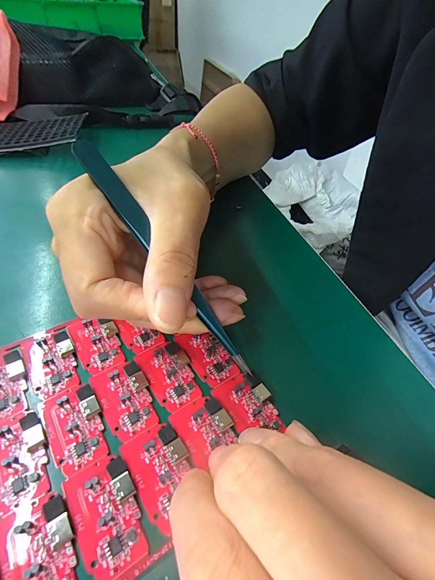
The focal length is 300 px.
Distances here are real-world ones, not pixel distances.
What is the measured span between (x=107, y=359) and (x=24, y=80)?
41.2 centimetres

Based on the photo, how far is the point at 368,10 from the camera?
201 millimetres

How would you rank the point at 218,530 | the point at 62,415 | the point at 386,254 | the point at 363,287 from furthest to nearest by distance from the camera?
1. the point at 363,287
2. the point at 386,254
3. the point at 62,415
4. the point at 218,530

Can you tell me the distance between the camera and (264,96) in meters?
0.29

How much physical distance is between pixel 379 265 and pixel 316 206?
2.397 feet

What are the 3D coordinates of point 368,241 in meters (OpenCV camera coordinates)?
(0.099, -0.032, 0.200)

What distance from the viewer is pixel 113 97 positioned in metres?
0.42

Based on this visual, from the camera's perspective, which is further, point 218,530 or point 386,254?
point 386,254

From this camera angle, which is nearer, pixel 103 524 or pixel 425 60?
pixel 103 524

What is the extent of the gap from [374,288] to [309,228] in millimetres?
527

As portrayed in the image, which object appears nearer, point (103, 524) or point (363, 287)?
point (103, 524)

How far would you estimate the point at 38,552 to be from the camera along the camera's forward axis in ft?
0.33

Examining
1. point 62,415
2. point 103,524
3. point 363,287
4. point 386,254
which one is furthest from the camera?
point 363,287

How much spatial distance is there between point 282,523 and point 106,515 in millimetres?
78

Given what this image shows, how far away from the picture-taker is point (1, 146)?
29.4 cm

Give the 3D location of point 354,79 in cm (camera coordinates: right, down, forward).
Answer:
(10.1, -15.5, 22.5)

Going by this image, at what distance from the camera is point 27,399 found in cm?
13.5

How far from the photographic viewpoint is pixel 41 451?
12.0 cm

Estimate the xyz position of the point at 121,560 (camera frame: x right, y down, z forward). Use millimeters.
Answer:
(-31, 89, 99)

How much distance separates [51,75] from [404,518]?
524mm

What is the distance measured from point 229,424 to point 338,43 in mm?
267

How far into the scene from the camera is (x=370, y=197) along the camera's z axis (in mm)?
180

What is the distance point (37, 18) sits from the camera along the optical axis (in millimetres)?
686
